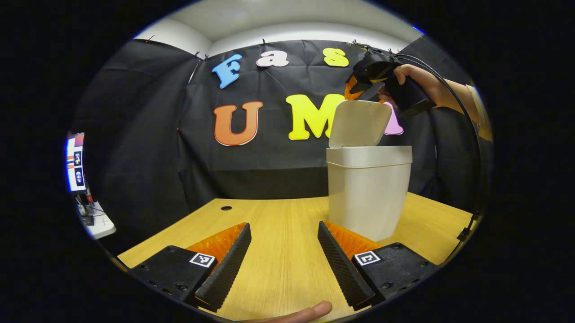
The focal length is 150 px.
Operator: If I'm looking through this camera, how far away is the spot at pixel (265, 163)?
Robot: 70.0cm
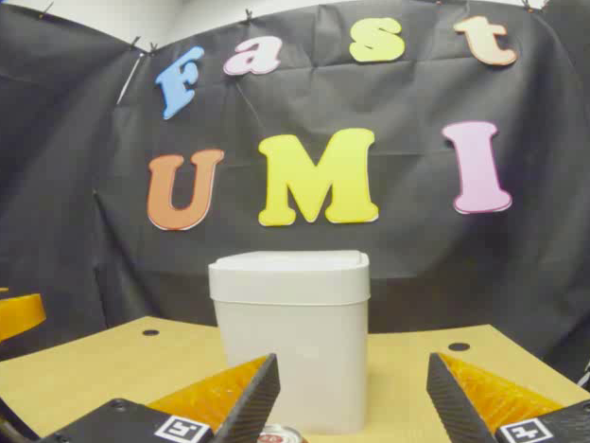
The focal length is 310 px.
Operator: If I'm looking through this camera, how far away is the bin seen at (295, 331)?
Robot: 34.3cm
